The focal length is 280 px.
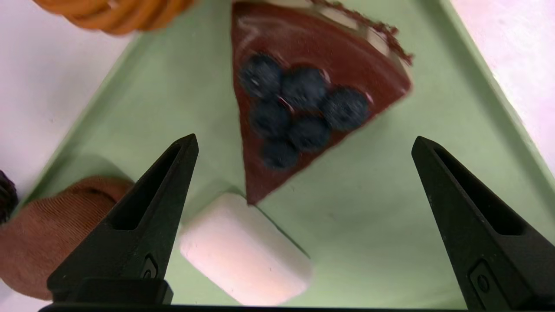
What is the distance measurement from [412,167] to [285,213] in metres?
0.085

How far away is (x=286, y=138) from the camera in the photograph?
0.364ft

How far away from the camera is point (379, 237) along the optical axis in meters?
0.183

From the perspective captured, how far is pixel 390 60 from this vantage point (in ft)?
0.312

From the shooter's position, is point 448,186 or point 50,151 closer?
point 448,186

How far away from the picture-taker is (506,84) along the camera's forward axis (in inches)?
5.02

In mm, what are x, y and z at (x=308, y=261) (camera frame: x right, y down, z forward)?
(20, 74, 201)

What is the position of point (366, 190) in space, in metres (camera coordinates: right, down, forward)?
(0.052, 0.020, 0.168)

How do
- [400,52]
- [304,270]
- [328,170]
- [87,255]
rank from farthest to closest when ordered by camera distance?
[304,270], [328,170], [400,52], [87,255]

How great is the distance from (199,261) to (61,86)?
0.147 metres

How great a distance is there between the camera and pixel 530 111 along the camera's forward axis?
130 millimetres

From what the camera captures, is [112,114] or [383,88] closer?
[383,88]

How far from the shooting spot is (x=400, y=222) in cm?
17.4

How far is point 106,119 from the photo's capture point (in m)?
0.186

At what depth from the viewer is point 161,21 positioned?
6.5 cm

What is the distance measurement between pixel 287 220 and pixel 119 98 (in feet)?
0.441

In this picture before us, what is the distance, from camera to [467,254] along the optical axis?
0.080 metres

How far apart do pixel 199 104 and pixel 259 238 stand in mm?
90

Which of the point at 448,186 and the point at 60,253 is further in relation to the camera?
the point at 60,253

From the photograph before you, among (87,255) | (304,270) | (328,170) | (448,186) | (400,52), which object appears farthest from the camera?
(304,270)

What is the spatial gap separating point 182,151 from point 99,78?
0.112 meters

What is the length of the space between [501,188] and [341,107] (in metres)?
0.115

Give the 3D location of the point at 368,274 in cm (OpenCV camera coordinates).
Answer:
(6.4, 8.4, 20.1)
